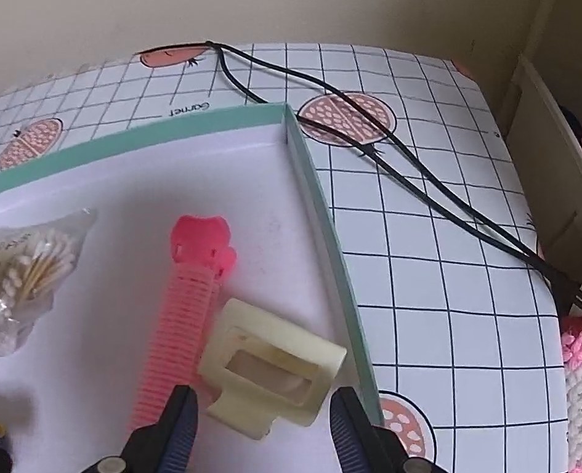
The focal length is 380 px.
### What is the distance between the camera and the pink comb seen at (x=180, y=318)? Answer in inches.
Approx. 6.1 in.

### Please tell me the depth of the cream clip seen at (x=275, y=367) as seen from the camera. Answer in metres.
Approx. 0.143 m.

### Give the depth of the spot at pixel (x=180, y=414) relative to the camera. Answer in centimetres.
Approx. 8.7 cm.

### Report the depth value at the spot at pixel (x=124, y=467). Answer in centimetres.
Approx. 6.4 cm.

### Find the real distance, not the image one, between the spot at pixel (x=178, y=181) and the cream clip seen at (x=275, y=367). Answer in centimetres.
Approx. 13.2 cm.

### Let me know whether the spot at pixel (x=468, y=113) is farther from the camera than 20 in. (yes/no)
No.

